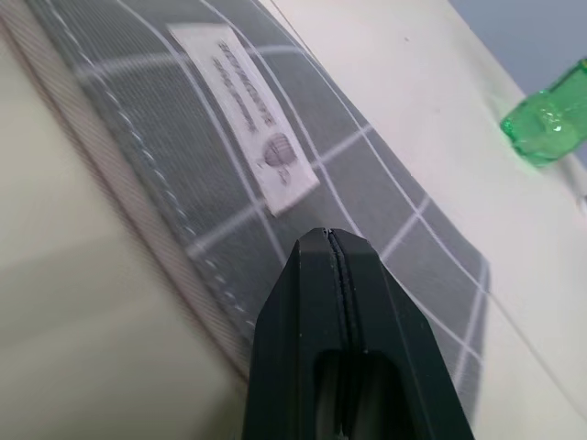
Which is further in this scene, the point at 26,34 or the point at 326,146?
the point at 326,146

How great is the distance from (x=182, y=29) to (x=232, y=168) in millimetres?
49

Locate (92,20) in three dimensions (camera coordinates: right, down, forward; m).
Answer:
(-0.051, -0.051, 0.092)

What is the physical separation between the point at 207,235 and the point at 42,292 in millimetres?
38

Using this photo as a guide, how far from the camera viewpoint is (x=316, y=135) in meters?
0.130

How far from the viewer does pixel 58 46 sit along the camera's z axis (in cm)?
8.6

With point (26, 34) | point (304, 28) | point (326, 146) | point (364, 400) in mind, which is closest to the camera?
point (364, 400)

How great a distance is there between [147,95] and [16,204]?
0.040 meters

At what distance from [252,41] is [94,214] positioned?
0.083 m

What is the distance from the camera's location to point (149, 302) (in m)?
0.086

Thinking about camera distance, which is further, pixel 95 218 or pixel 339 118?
pixel 339 118

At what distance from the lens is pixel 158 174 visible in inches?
3.38

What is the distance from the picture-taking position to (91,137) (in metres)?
0.085

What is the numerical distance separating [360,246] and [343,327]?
23mm

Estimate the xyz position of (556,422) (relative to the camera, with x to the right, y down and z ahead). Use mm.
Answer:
(127, 96, 170)

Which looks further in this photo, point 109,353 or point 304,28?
point 304,28

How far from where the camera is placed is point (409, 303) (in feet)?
0.223

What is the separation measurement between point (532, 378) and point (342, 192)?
0.145 metres

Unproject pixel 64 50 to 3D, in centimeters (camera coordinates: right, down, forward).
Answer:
(-5.4, -4.1, 8.6)

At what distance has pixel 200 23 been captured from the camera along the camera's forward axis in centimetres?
11.6

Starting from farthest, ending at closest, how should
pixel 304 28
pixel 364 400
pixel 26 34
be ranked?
pixel 304 28, pixel 26 34, pixel 364 400

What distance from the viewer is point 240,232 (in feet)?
0.300

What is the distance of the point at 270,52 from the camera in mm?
132
